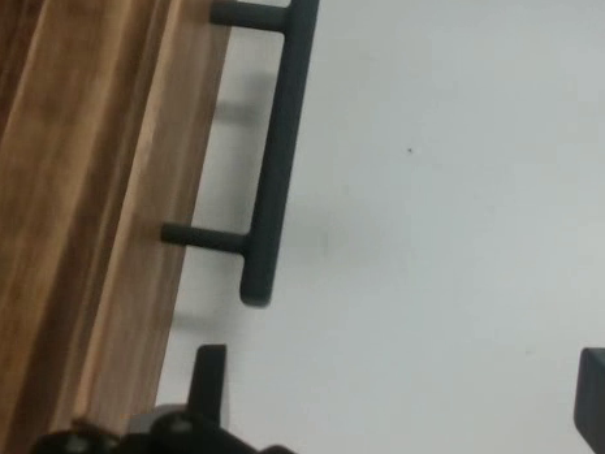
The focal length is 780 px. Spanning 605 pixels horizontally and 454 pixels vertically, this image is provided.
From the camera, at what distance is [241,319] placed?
16.93 inches

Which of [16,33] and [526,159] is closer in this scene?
[16,33]

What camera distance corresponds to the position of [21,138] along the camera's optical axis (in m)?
0.320

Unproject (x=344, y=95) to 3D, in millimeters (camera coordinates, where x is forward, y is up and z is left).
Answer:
(481, 80, -25)

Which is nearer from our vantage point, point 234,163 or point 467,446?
point 467,446

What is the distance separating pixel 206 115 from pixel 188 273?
92 mm

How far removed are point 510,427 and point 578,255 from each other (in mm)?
103

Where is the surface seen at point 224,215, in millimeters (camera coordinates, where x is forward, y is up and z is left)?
(453, 7, 45)

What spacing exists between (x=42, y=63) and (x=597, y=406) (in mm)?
262

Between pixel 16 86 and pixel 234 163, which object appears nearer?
pixel 16 86

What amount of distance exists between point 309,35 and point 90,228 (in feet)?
0.605

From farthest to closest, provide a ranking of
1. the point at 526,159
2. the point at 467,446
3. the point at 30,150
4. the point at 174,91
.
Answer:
the point at 526,159 → the point at 467,446 → the point at 174,91 → the point at 30,150

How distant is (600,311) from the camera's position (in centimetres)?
42.8

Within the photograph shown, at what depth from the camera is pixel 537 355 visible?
42.0 centimetres

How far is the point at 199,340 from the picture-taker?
426 mm

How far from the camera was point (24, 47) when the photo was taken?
0.336 m

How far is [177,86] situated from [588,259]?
242mm

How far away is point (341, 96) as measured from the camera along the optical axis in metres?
0.480

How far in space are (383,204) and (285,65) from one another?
3.84 inches

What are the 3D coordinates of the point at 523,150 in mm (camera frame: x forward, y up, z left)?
(464, 45, -128)

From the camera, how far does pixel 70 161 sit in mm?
316

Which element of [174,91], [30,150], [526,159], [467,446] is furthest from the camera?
[526,159]

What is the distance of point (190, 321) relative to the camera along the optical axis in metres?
0.430
